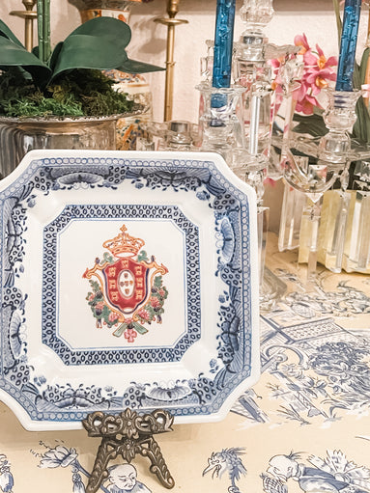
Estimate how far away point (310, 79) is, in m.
0.778
